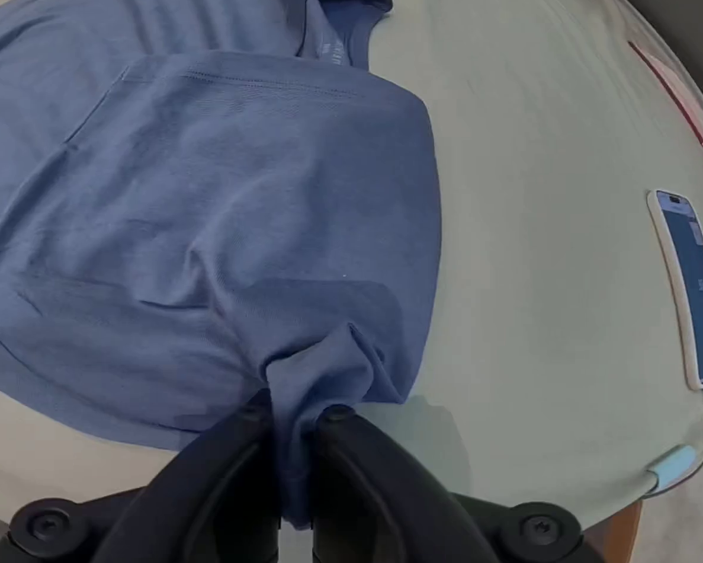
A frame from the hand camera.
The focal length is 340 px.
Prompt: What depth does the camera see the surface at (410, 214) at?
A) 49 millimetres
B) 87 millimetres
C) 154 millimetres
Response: C

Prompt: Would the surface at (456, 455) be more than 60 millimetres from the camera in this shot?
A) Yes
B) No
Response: A

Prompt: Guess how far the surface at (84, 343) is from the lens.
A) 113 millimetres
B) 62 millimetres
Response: A

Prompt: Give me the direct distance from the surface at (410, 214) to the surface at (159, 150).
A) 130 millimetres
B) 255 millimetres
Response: A

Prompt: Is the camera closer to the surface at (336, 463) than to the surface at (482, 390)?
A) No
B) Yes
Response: B

